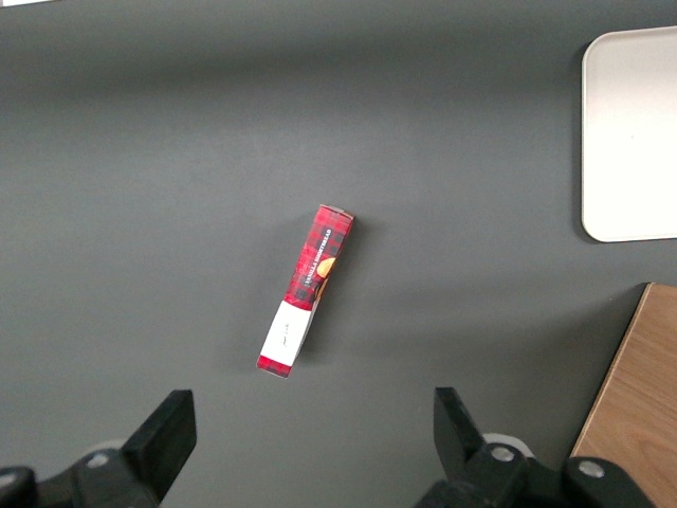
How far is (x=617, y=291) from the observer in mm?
547

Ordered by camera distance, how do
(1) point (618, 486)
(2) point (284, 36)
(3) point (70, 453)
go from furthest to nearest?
(3) point (70, 453), (2) point (284, 36), (1) point (618, 486)

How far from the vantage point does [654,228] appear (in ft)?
1.755

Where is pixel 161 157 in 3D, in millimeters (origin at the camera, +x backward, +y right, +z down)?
(-544, -240, -136)

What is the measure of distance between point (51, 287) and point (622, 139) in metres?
0.792

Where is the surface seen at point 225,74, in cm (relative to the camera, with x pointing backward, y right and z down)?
(-52.7, -14.9, -23.9)

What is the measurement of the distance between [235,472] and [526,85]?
669 mm

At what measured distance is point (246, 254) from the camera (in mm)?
557

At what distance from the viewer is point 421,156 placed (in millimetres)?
533

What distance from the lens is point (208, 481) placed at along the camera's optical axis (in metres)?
0.609

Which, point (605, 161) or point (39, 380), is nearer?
point (605, 161)

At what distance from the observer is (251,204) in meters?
0.548

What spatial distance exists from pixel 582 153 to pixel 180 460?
0.573 metres

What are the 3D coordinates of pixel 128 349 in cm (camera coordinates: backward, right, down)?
(-58.1, -30.3, 12.8)

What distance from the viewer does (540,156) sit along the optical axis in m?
0.528

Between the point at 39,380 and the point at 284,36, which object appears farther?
the point at 39,380

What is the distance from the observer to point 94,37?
0.527m

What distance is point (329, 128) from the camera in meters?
0.532

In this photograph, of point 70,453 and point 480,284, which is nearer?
point 480,284

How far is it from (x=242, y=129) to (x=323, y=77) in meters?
0.124

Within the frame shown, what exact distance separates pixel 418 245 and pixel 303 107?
23.4cm

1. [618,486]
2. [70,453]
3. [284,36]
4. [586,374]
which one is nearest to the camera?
[618,486]

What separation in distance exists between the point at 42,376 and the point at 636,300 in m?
0.835
